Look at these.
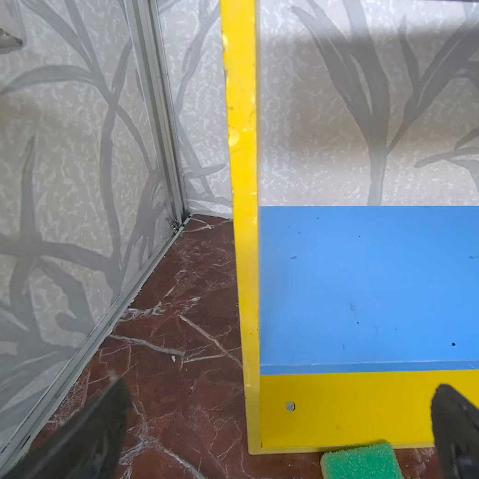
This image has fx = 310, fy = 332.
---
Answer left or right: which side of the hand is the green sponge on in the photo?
right
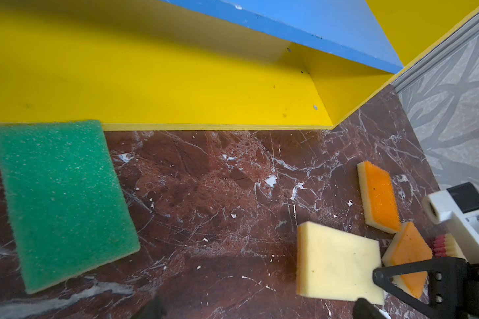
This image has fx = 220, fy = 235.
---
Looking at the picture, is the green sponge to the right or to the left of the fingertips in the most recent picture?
left
